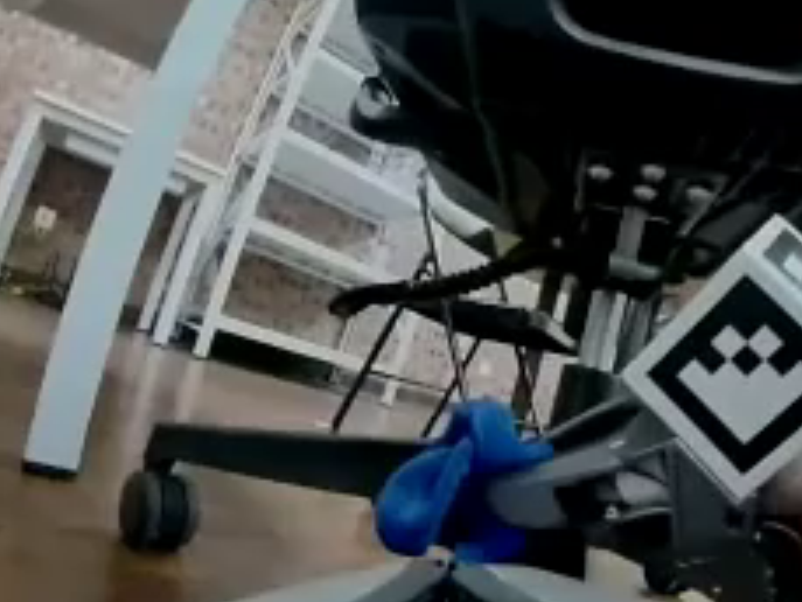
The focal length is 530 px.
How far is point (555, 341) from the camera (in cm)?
134.0
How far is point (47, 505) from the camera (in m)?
0.360
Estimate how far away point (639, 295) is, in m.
0.391
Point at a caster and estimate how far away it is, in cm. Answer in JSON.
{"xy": [155, 512], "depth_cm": 35.2}
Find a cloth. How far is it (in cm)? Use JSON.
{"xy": [429, 505], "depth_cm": 26.0}
